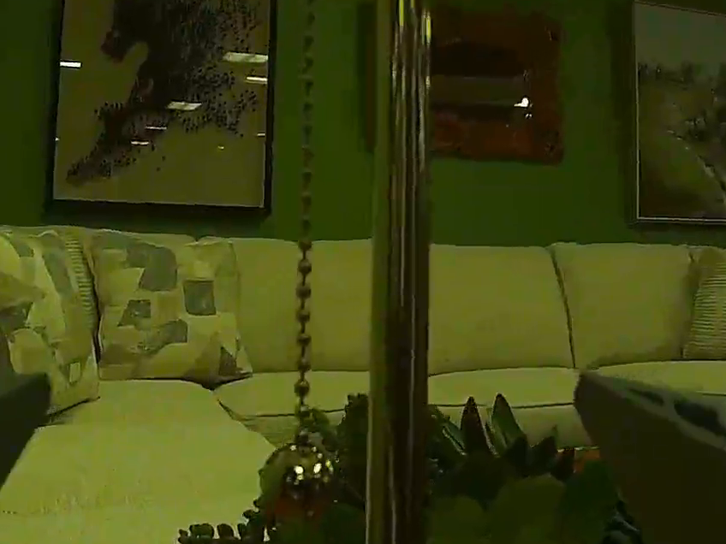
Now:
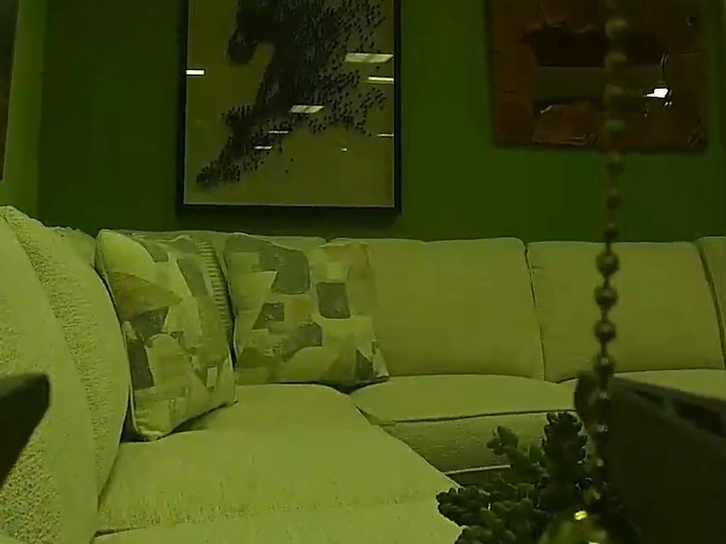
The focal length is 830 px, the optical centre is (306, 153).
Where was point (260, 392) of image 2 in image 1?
[123, 387]
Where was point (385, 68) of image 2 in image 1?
[261, 68]
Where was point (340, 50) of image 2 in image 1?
[216, 49]
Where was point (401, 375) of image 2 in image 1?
[264, 372]
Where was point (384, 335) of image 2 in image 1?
[249, 332]
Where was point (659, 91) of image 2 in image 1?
[523, 102]
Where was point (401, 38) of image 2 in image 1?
[276, 40]
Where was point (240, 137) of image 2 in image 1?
[112, 133]
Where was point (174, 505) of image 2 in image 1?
[32, 497]
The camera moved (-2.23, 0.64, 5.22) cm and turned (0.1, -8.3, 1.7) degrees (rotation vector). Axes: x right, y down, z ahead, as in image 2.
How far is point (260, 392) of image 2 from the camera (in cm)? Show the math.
Same point in image 1: (123, 387)
Lens distortion: small
With the camera's turn undone = (123, 387) rotated by (-0.1, 8.3, -1.7) degrees = (253, 387)
Shift in x = 253 - 260 = -7 px, too small to triangulate
Estimated depth ≈ 215.4 cm
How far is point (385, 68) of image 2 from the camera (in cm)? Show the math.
Same point in image 1: (261, 68)
Lens distortion: small
With the camera's turn undone = (261, 68) rotated by (-0.1, 8.3, -1.7) degrees = (379, 69)
Shift in x = 379 - 385 = -6 px, too small to triangulate
Estimated depth ≈ 295.1 cm
